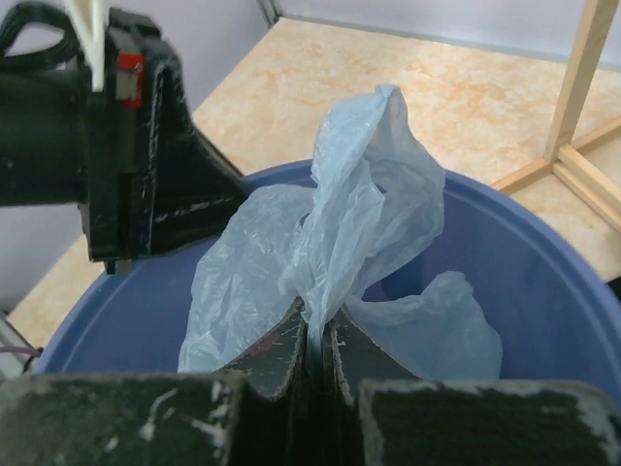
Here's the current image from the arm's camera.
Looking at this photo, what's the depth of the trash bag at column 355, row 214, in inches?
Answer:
4.7 inches
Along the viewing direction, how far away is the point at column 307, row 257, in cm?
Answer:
11.5 centimetres
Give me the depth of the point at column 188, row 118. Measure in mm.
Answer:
180 millimetres
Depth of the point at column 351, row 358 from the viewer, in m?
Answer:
0.084 metres
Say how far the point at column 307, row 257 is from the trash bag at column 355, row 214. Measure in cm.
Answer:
1.9 centimetres
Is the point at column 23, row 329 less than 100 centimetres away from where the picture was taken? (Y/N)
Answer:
Y
